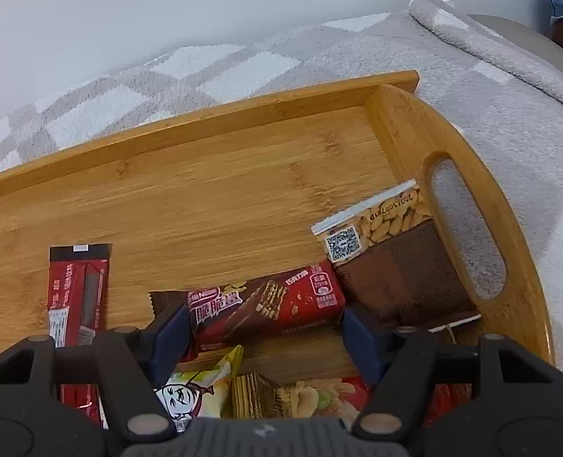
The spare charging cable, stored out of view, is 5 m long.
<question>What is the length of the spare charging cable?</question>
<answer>5 m</answer>
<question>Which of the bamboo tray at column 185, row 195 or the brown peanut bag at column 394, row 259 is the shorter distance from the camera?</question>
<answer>the brown peanut bag</answer>
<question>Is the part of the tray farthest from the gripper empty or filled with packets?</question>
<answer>It is empty.</answer>
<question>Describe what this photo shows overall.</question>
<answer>A wooden tray with a handle cut-out holds several packaged items, including red and brown packets. The tray rests on a grey and white checked cloth. Dark gripper jaws are in the foreground at the bottom of the view.</answer>
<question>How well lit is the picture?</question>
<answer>The lighting is soft and a little dim, but the main items are easy to see.</answer>
